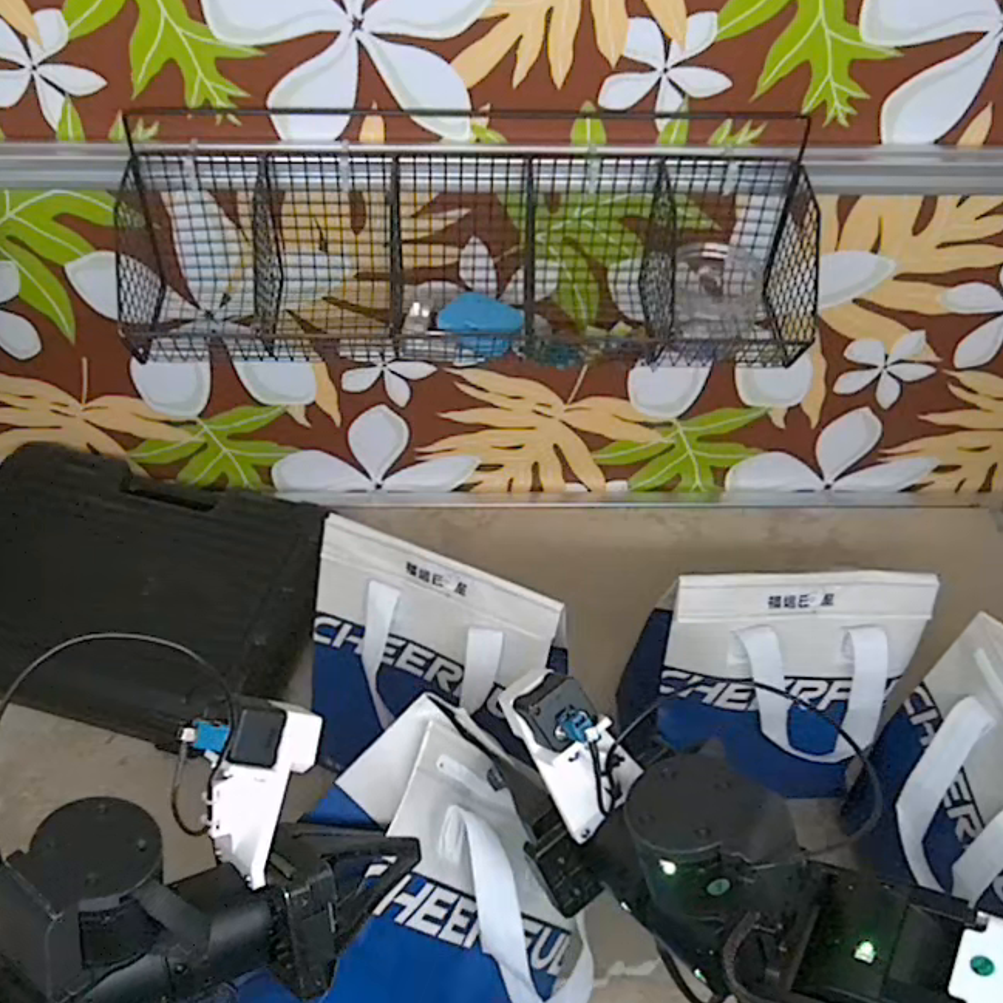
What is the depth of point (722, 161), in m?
0.938
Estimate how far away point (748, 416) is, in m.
1.195
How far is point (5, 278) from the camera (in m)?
1.060
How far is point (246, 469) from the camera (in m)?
1.247
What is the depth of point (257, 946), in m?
0.569
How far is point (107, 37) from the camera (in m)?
0.885
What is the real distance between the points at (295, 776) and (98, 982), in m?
0.135
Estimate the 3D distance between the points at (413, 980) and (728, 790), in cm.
24.1
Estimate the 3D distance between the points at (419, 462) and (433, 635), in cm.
43.8
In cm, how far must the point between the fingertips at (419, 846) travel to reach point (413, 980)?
8.4
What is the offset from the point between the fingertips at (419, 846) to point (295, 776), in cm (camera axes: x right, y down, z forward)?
-6.2, -4.8, -6.0
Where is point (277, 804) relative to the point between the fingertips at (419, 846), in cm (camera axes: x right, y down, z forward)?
-7.1, -3.5, -6.7
